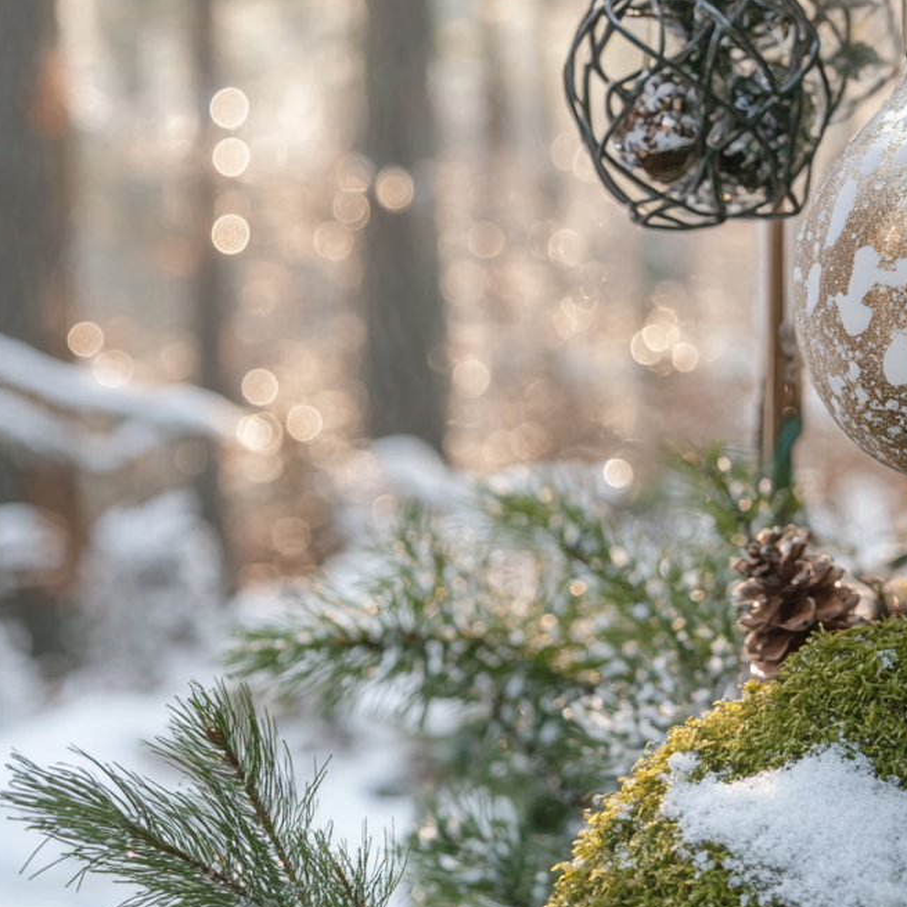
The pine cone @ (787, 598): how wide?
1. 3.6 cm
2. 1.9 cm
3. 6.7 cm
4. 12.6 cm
1.
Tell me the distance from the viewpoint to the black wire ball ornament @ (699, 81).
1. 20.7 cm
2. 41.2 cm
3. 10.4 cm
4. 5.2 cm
2.
